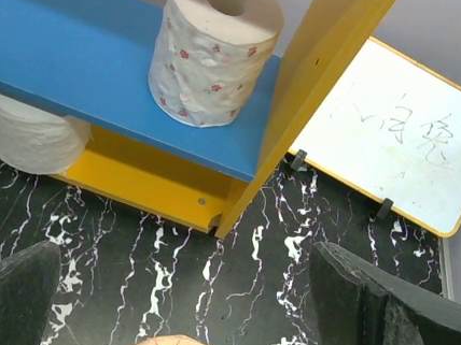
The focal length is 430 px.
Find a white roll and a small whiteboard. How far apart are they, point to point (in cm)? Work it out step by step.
White roll: at (223, 20), depth ≈ 35.6 cm
Small whiteboard: at (395, 132), depth ≈ 62.5 cm
Offset in the image plane ≈ 27.1 cm
Depth offset = 62.5 - 35.6 = 26.9 cm
Straight-line distance = √(offset in the image plane² + depth offset²) = √(27.1² + 26.9²) = 38.2 cm
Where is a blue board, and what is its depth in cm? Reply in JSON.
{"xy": [58, 41], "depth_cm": 44.9}
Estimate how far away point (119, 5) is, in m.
0.503
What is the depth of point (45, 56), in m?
0.435
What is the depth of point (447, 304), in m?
0.088
